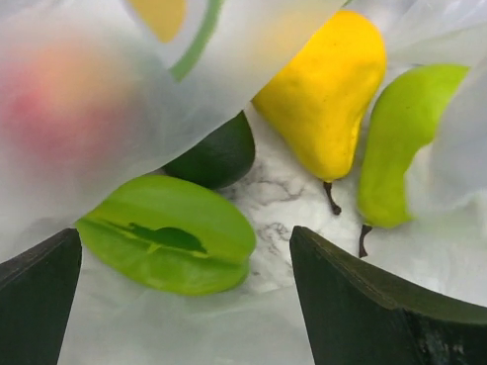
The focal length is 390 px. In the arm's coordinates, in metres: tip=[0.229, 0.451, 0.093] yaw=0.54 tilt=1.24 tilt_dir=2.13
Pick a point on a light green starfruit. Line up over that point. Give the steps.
Light green starfruit: at (168, 242)
Going straight down, the gripper lands at: (193, 256)
Gap right in the image: about -0.012 m
Gap up in the image: about 0.007 m
Image right, in the arm's axes = (cos(yaw), sin(yaw)) = (cos(0.54), sin(0.54)) = (0.858, 0.514)
Image up, in the arm's axes = (-sin(yaw), cos(yaw)) = (-0.514, 0.858)
Move = gap right * image right + gap up * image up = -0.012 * (0.858, 0.514) + 0.007 * (-0.514, 0.858) = (-0.014, 0.000) m
Target = tip + move = (0.229, 0.451) + (-0.014, 0.000) = (0.215, 0.451) m
Distance to move = sqrt((-0.014)^2 + 0.000^2) = 0.014 m
Already lined up (within 0.02 m)? 0.014 < 0.02, so yes
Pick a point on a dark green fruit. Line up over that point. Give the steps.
Dark green fruit: at (219, 155)
Going straight down, the gripper lands at: (193, 256)
Gap right in the image: about 0.014 m
Gap up in the image: about 0.050 m
Image right, in the arm's axes = (cos(yaw), sin(yaw)) = (cos(0.54), sin(0.54)) = (0.858, 0.514)
Image up, in the arm's axes = (-sin(yaw), cos(yaw)) = (-0.514, 0.858)
Move = gap right * image right + gap up * image up = 0.014 * (0.858, 0.514) + 0.050 * (-0.514, 0.858) = (-0.014, 0.050) m
Target = tip + move = (0.229, 0.451) + (-0.014, 0.050) = (0.215, 0.501) m
Distance to move = sqrt((-0.014)^2 + 0.050^2) = 0.052 m
Already lined up (within 0.02 m)? 0.052 >= 0.02, so no
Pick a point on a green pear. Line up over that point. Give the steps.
Green pear: at (400, 140)
Going straight down, the gripper lands at: (193, 256)
Gap right in the image: about 0.103 m
Gap up in the image: about 0.053 m
Image right, in the arm's axes = (cos(yaw), sin(yaw)) = (cos(0.54), sin(0.54)) = (0.858, 0.514)
Image up, in the arm's axes = (-sin(yaw), cos(yaw)) = (-0.514, 0.858)
Move = gap right * image right + gap up * image up = 0.103 * (0.858, 0.514) + 0.053 * (-0.514, 0.858) = (0.061, 0.098) m
Target = tip + move = (0.229, 0.451) + (0.061, 0.098) = (0.290, 0.549) m
Distance to move = sqrt(0.061^2 + 0.098^2) = 0.115 m
Already lined up (within 0.02 m)? 0.115 >= 0.02, so no
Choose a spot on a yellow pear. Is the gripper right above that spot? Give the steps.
Yellow pear: at (323, 96)
Going straight down, the gripper lands at: (193, 256)
Gap right in the image: about 0.068 m
Gap up in the image: about 0.078 m
Image right, in the arm's axes = (cos(yaw), sin(yaw)) = (cos(0.54), sin(0.54)) = (0.858, 0.514)
Image up, in the arm's axes = (-sin(yaw), cos(yaw)) = (-0.514, 0.858)
Move = gap right * image right + gap up * image up = 0.068 * (0.858, 0.514) + 0.078 * (-0.514, 0.858) = (0.018, 0.102) m
Target = tip + move = (0.229, 0.451) + (0.018, 0.102) = (0.247, 0.553) m
Distance to move = sqrt(0.018^2 + 0.102^2) = 0.104 m
Lined up (within 0.02 m)? 0.104 >= 0.02, so no
